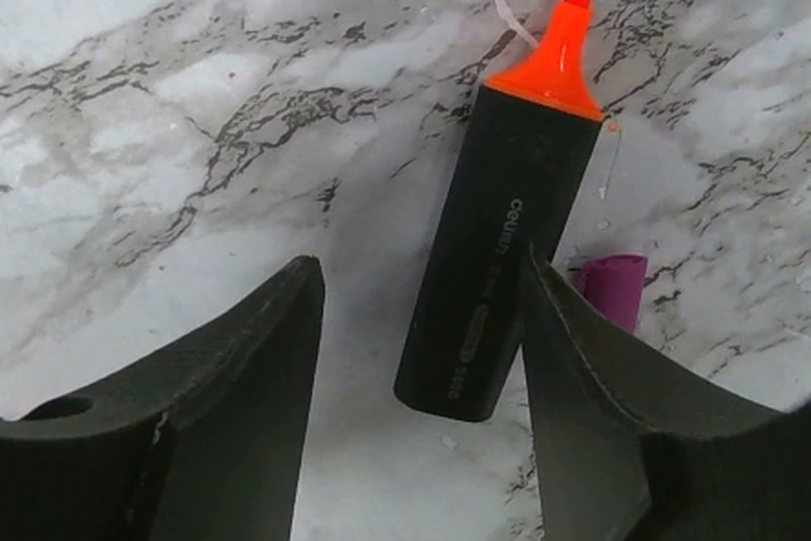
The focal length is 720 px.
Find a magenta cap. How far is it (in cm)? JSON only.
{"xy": [612, 282], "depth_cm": 16.3}
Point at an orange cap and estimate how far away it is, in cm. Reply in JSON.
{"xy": [547, 81], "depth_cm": 14.8}
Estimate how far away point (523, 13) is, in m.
0.159
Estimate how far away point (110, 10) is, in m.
0.148
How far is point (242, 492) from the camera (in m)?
0.091
